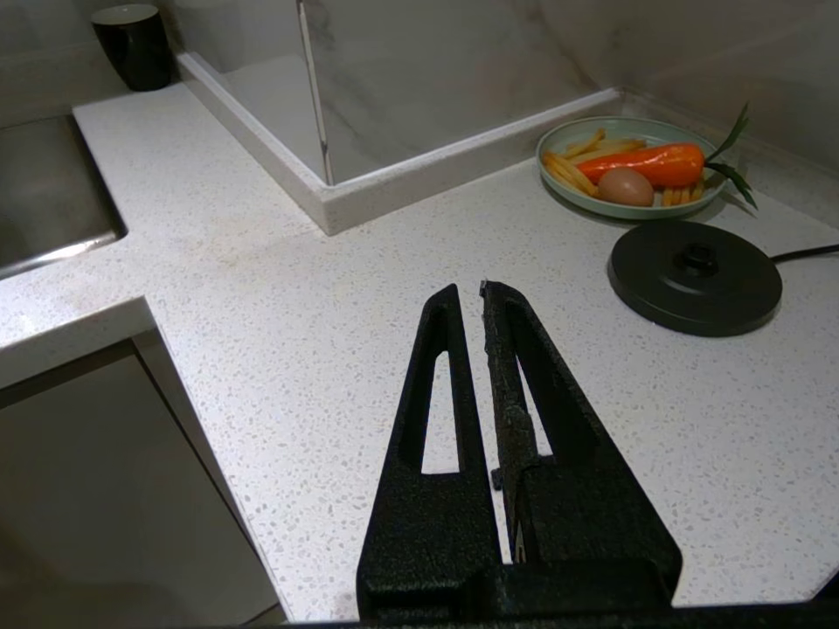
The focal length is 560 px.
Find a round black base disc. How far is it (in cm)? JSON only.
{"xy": [696, 278], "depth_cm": 47.0}
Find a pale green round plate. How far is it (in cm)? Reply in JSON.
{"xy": [556, 138], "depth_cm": 63.7}
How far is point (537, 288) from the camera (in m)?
0.484
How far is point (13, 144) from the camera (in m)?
0.774
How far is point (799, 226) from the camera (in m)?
0.534
